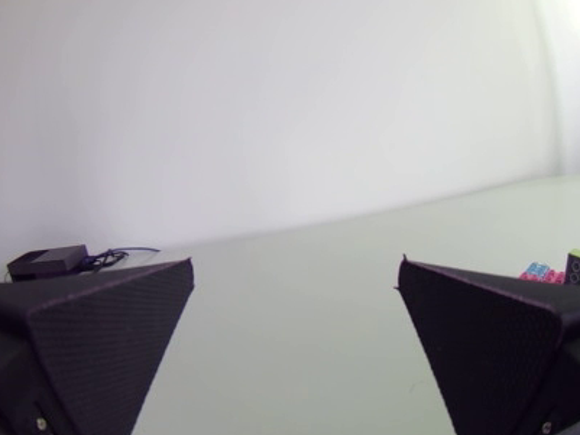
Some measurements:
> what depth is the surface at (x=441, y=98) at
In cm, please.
74.9
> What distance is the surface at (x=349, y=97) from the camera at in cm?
73.5
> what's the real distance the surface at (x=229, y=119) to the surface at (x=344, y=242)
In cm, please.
38.2
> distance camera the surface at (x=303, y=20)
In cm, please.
67.6
